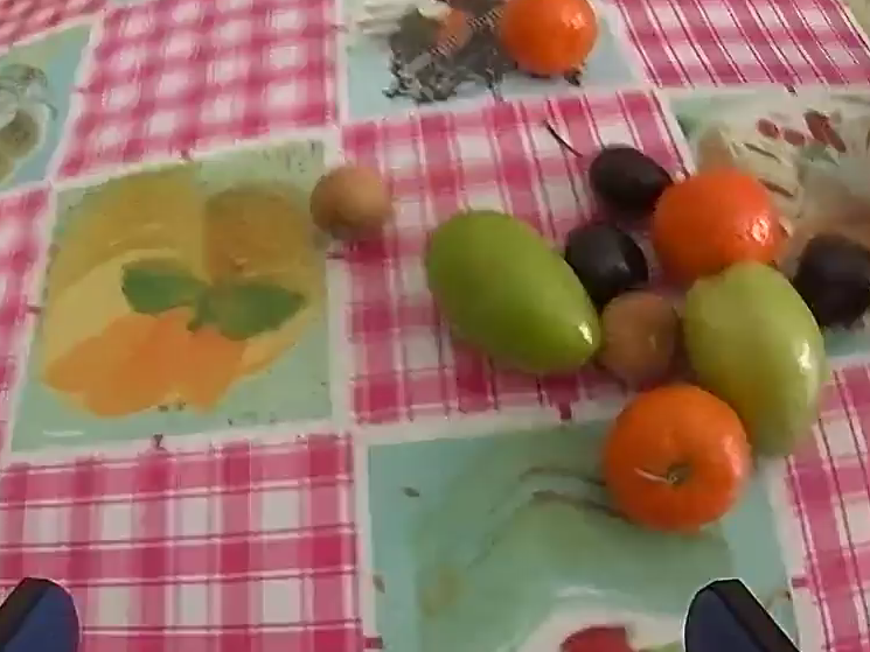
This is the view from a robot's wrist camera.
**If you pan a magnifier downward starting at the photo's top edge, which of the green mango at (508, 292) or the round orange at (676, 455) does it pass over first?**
The green mango

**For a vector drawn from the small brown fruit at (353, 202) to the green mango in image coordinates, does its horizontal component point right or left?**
Right

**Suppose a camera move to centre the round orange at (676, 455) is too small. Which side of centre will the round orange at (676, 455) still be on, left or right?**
Right

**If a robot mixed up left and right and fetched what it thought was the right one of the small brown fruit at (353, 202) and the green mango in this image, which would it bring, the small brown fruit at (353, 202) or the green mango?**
The small brown fruit

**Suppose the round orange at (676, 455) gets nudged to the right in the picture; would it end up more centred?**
No

